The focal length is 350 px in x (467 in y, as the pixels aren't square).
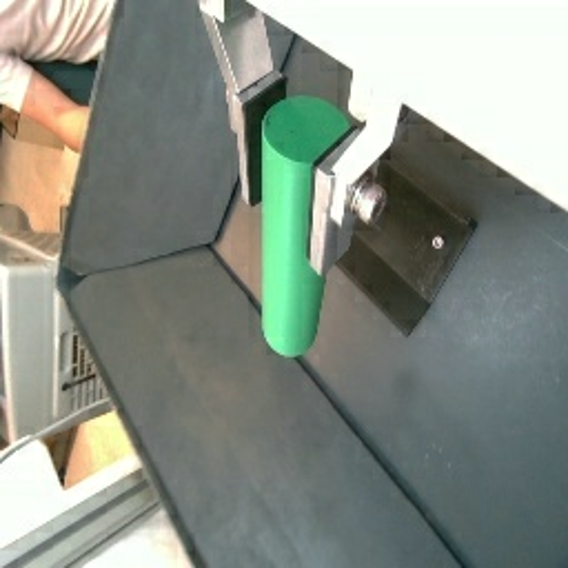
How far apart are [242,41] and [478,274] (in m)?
0.320

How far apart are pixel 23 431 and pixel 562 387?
39.85 inches

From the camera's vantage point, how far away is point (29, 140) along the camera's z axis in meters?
2.537

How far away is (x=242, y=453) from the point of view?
42.1cm

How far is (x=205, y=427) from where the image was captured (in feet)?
1.432

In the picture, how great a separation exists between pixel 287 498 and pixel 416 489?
0.148 m

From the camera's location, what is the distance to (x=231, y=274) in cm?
53.3

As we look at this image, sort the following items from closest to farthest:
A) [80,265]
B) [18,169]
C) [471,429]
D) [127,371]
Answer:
[471,429] → [127,371] → [80,265] → [18,169]

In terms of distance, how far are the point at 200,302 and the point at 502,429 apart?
15.29 inches

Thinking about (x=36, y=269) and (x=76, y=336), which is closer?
(x=36, y=269)

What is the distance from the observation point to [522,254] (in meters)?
0.329

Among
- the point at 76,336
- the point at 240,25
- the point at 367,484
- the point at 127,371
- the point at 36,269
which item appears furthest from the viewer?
the point at 76,336

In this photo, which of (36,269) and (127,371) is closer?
(127,371)

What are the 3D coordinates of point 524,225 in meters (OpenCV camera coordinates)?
(0.235, -0.042, 0.327)

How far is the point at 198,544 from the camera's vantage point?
38.5cm

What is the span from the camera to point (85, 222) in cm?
51.8

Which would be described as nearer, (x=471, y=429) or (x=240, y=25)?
(x=240, y=25)

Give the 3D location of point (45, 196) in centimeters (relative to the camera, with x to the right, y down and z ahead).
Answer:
(-180.2, -51.1, 266.2)

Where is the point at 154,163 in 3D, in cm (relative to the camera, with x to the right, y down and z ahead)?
(-17.7, -13.0, 49.6)

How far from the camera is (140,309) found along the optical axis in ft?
1.686

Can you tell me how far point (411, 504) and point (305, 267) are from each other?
335 millimetres

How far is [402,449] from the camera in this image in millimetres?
400

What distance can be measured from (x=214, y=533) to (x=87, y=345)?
0.890 feet
